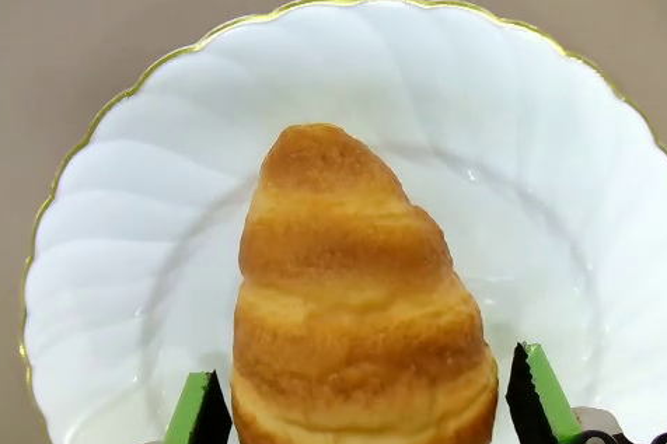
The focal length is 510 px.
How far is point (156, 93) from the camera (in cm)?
12.4
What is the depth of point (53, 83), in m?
0.14
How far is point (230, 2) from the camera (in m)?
0.13
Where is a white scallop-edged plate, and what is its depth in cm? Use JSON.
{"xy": [590, 181], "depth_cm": 12.8}
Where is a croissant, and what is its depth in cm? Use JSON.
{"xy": [358, 335], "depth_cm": 10.7}
